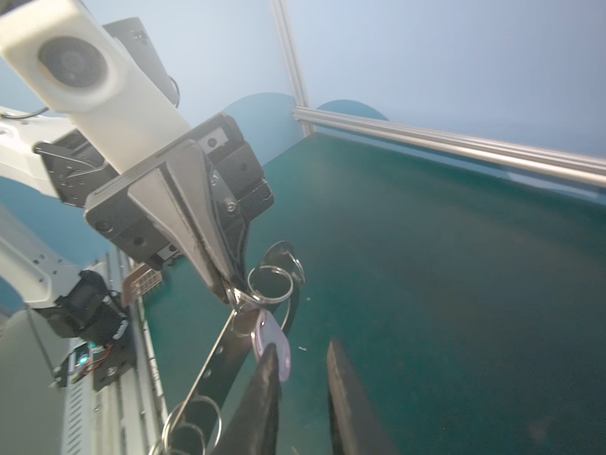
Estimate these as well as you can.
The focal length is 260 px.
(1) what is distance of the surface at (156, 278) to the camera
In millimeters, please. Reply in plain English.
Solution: It's roughly 597 millimetres from the lens.
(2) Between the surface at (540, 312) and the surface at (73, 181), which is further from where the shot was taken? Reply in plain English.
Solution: I think the surface at (540, 312).
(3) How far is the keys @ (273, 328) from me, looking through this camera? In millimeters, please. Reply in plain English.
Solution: The keys @ (273, 328) sits about 126 millimetres away.
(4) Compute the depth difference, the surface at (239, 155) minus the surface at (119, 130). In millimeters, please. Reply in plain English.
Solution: Around 37 millimetres, I think.
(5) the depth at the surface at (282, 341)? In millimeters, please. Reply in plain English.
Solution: 131 millimetres, roughly.
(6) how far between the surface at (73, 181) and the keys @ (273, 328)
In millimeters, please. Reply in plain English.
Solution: Straight line: 239 millimetres.
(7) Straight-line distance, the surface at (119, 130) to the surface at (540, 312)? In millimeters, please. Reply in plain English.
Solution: That's roughly 492 millimetres.
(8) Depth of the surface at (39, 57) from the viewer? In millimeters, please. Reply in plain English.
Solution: 90 millimetres from the camera.
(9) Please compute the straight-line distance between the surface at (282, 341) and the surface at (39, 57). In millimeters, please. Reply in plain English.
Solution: roughly 149 millimetres
